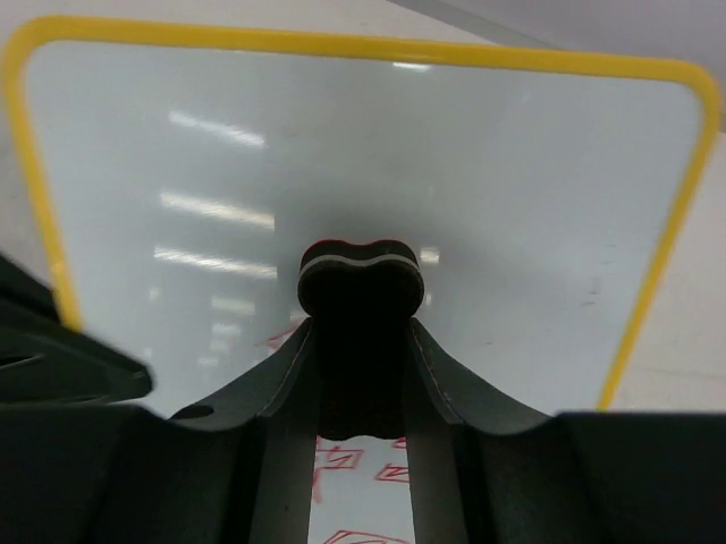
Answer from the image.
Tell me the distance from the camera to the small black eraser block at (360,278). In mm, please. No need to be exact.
137
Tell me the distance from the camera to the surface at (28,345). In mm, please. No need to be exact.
149
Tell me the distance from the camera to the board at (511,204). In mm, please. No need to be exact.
156
